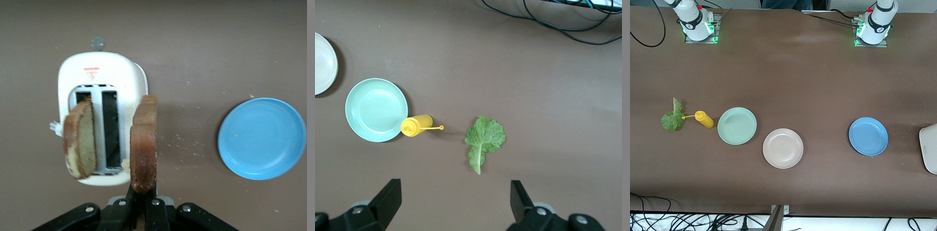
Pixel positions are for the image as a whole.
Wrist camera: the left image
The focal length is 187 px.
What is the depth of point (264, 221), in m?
0.491
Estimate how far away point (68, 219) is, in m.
0.099
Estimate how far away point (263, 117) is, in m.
0.437
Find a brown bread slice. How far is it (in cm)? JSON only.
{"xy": [144, 144], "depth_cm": 13.7}
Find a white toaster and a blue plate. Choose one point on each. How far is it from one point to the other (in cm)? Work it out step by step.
White toaster: pixel (101, 77), depth ≈ 28.2 cm
Blue plate: pixel (262, 138), depth ≈ 44.7 cm
Offset in the image plane ≈ 35.9 cm
Depth offset = 44.7 - 28.2 = 16.5 cm
Total distance = √(offset in the image plane² + depth offset²) = √(35.9² + 16.5²) = 39.5 cm
